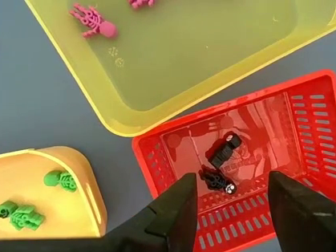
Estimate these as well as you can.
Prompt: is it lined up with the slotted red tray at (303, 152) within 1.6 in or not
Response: nope

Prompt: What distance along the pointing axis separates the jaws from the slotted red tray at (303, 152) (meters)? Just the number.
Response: 0.136

